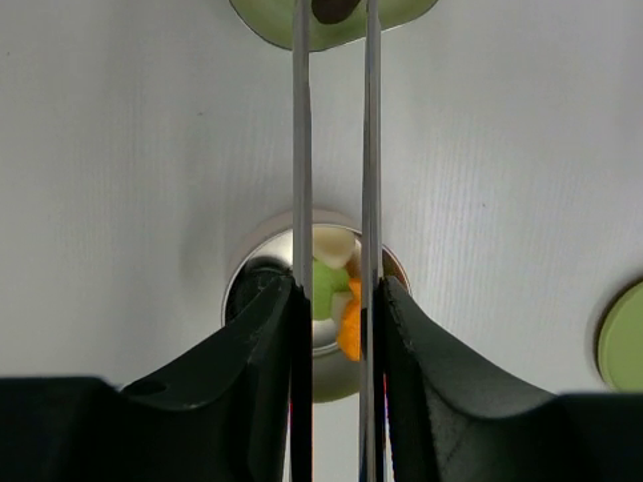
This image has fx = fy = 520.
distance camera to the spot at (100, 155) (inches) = 13
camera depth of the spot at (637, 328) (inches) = 16
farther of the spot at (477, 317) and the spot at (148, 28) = spot at (477, 317)
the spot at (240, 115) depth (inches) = 14
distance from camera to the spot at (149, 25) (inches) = 13
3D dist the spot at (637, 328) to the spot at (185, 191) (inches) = 14
